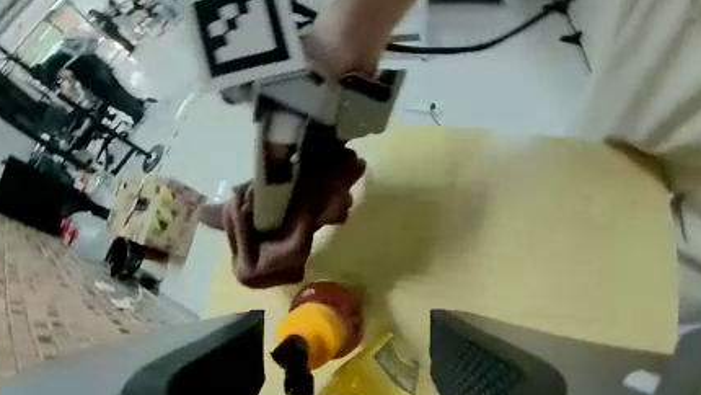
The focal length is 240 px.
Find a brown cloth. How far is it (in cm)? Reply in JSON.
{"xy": [266, 260], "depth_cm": 19.9}
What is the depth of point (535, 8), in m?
1.316
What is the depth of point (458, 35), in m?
1.397
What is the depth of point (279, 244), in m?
0.200
